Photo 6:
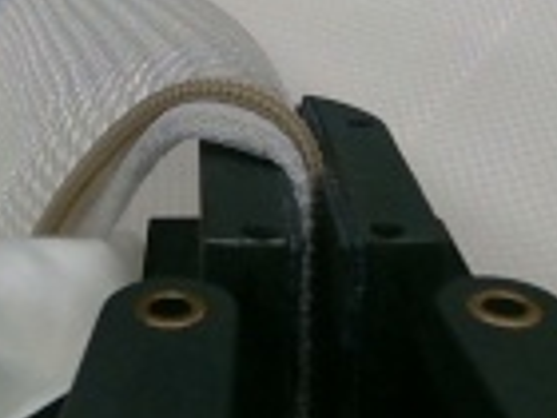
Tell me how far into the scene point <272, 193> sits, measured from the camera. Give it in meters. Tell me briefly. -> About 0.091 m.
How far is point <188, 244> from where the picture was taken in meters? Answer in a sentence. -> It's about 0.092 m away.
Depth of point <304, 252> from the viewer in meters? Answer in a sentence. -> Point <304, 252> sits about 0.090 m away.
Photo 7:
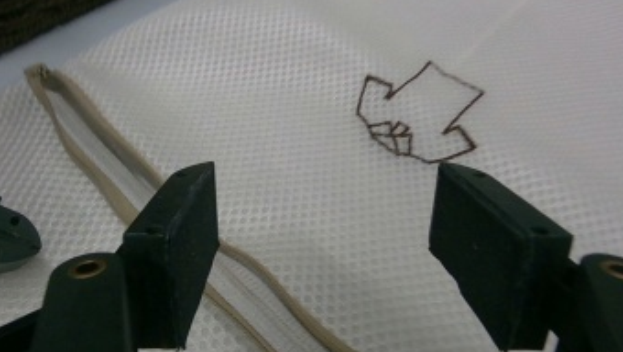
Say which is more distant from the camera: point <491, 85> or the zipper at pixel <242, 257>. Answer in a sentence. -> Point <491, 85> is further.
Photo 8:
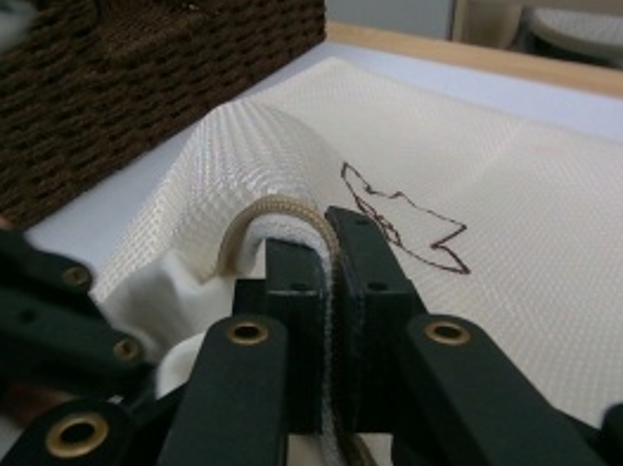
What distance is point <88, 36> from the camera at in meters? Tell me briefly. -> Roughly 0.270 m from the viewpoint.
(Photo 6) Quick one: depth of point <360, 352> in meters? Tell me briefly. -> Roughly 0.081 m.
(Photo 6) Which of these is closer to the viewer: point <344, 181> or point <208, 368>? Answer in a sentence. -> I'd say point <208, 368>.
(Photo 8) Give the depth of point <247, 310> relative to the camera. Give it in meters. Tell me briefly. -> 0.087 m from the camera.
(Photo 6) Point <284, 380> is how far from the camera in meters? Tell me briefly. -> Close to 0.084 m.
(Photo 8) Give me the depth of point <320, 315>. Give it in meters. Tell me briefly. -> Around 0.081 m.
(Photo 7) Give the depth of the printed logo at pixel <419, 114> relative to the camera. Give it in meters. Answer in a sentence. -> I'd estimate 0.191 m.
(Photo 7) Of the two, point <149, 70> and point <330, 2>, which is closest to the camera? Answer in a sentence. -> The closer one is point <149, 70>.
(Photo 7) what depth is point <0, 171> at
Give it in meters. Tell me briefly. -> Depth: 0.161 m.
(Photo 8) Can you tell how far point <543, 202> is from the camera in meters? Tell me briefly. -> Around 0.272 m.
